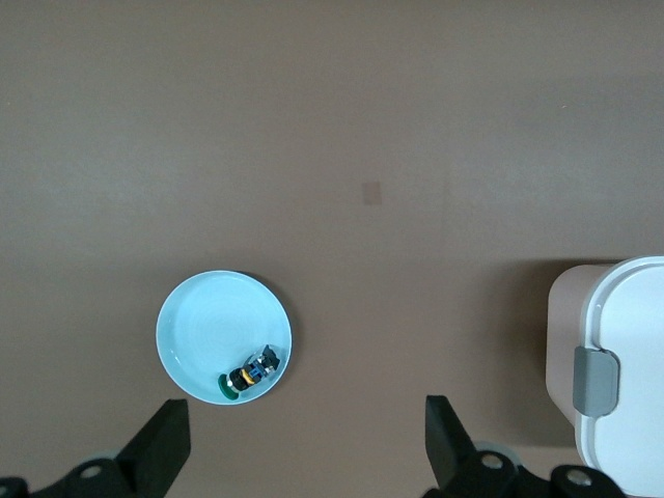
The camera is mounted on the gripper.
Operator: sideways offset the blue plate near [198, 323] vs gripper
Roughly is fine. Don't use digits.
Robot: Eighteen centimetres to the left.
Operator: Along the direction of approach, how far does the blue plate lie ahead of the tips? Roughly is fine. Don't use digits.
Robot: Thirty-eight centimetres.
